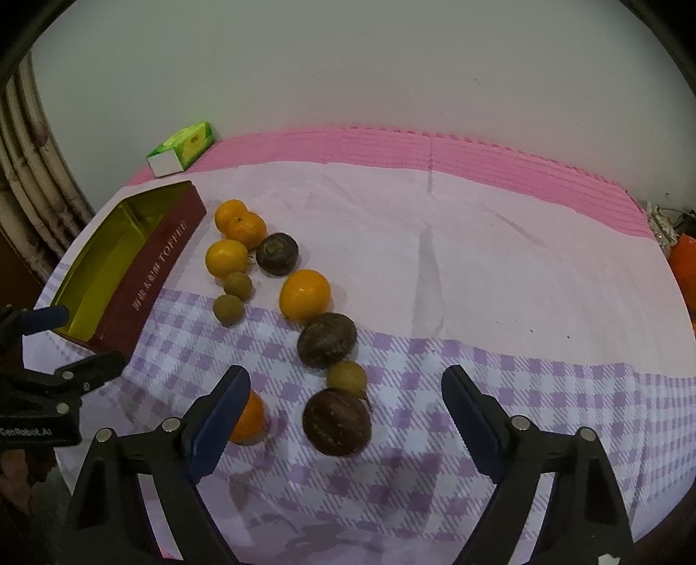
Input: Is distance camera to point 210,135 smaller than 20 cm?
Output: no
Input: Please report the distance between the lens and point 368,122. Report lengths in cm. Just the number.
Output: 39.7
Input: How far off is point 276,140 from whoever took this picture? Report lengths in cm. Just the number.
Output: 41.5
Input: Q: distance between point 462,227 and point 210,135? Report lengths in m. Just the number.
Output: 0.539
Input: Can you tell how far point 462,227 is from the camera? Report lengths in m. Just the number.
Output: 0.242
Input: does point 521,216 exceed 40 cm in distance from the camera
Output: no
